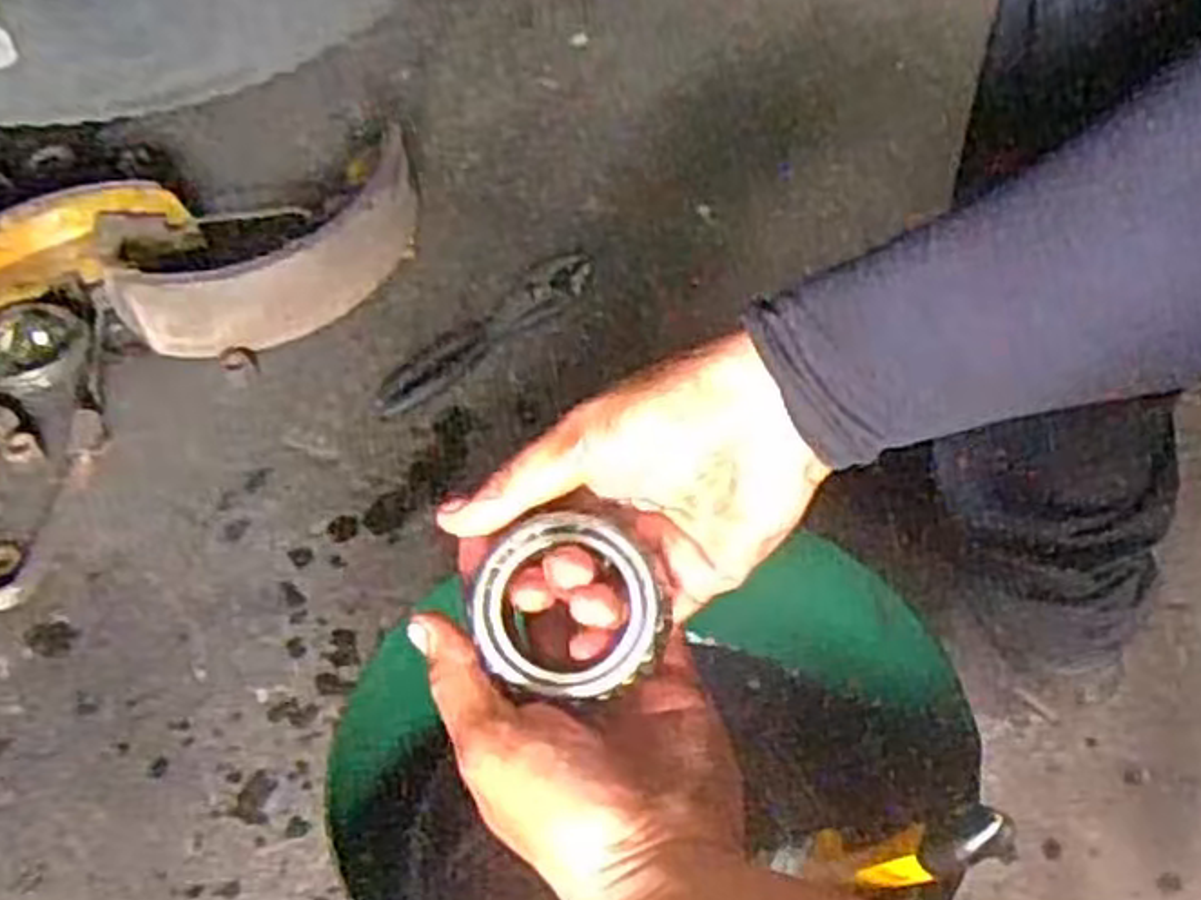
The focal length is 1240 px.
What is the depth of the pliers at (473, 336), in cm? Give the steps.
Opposite edges: (380, 412), (590, 258)
Actual span across the view ≈ 19.8 cm
Span in pixels = √((590 − 380)² + (412 − 258)²) = 260 px
Depth = focal length × actual span ÷ span in pixels = 1240 × 19.8 ÷ 260 = 94.4 cm
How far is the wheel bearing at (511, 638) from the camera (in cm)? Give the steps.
Opposite edges: (466, 607), (669, 607)
Actual span across the view ≈ 7.9 cm
Span in pixels = 669 − 466 = 203 px
Depth = focal length × actual span ÷ span in pixels = 1240 × 7.9 ÷ 203 = 48.3 cm
